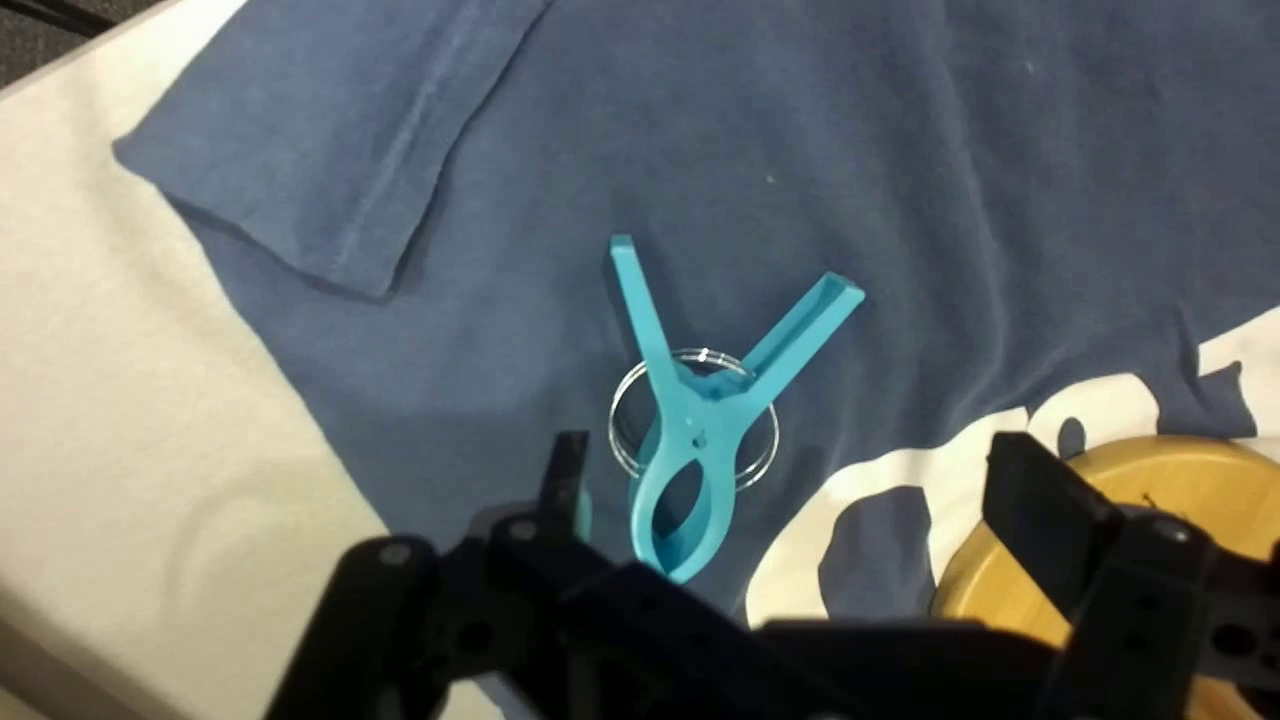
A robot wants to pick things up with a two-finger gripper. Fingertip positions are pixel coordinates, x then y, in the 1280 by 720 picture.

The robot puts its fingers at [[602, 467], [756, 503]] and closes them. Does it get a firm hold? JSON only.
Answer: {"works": true}

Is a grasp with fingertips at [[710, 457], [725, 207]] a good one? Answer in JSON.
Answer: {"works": false, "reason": "finger_hits_object"}

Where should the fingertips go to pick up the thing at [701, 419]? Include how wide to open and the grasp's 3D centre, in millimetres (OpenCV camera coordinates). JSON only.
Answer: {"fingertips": [[618, 404], [778, 431]], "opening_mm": 57, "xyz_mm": [20, 20, 253]}

